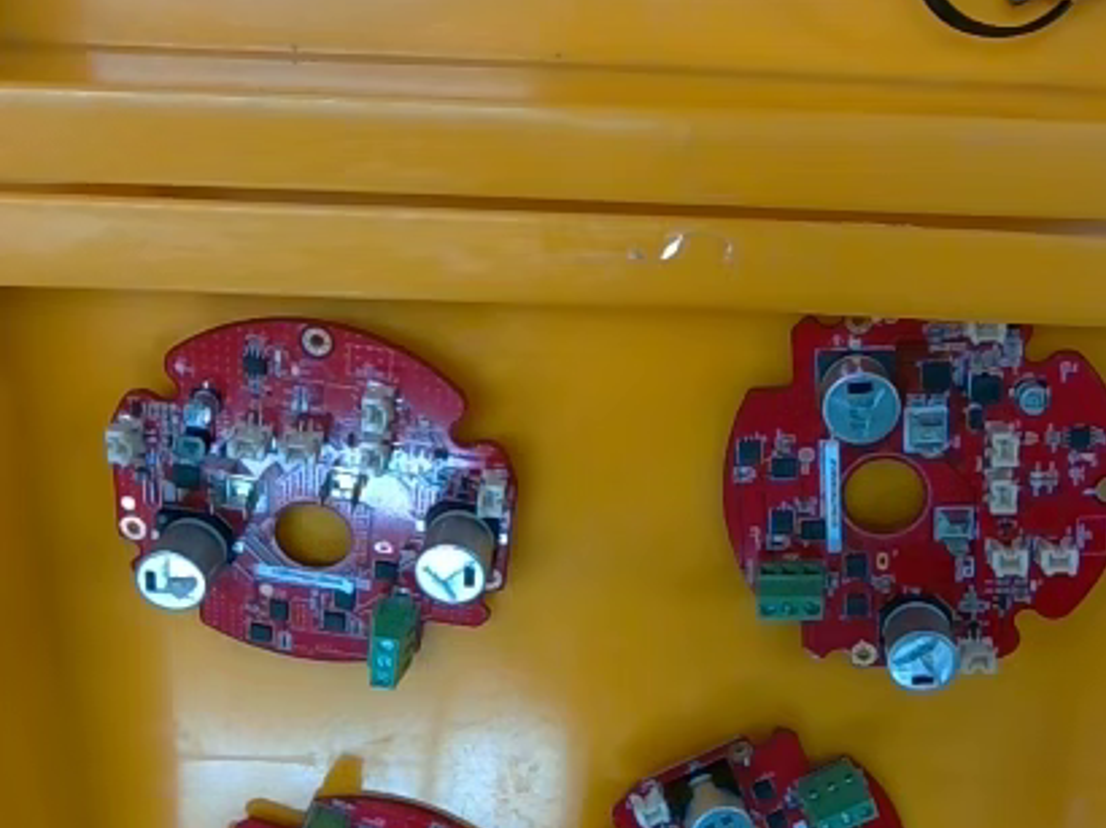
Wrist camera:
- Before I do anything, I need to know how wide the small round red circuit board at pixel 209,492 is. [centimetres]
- 9.1 cm
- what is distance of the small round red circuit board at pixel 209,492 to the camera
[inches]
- 9.5 in
